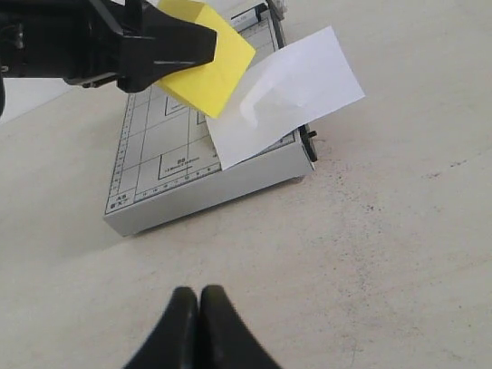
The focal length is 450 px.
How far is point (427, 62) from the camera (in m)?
0.366
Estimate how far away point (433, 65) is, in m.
0.360
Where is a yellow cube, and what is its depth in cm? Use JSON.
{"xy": [205, 88], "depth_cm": 32.9}
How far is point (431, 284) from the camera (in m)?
0.252
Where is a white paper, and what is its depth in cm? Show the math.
Pixel: (305, 81)
Edges: (210, 133), (346, 59)
Span in the image = √((346 - 210)² + (133 - 59)²) = 155 px
Physical span ≈ 11.9 cm
Distance = focal length · physical span / span in the image = 450 · 11.9 / 155 = 34.5 cm
